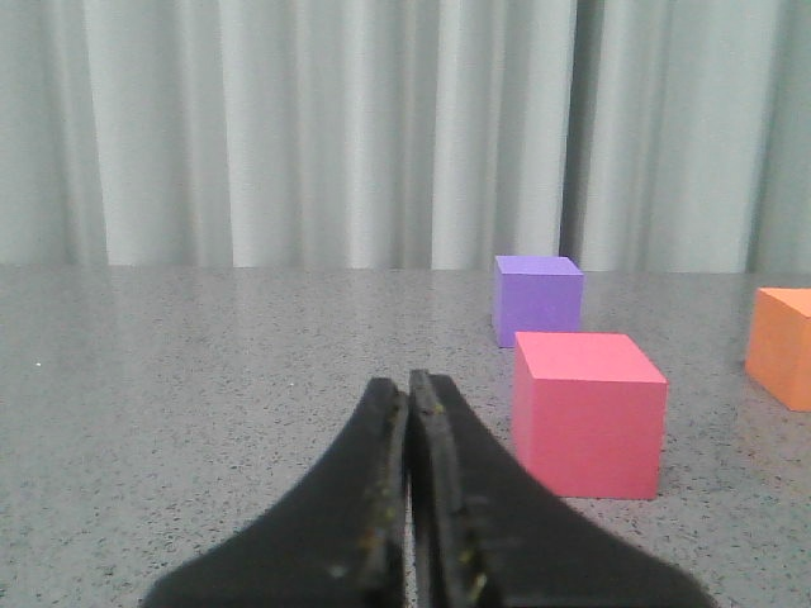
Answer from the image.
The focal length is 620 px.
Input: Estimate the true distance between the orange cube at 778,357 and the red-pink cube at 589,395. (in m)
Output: approx 0.191 meters
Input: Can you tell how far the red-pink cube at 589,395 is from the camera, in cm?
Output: Close to 27.8 centimeters.
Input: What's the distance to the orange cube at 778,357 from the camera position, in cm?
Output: Its depth is about 39.4 centimeters.
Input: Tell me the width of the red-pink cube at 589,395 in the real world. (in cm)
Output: Best guess: 7.4 centimeters.
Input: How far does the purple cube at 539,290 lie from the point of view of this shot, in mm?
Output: The camera is 465 millimeters from the purple cube at 539,290.
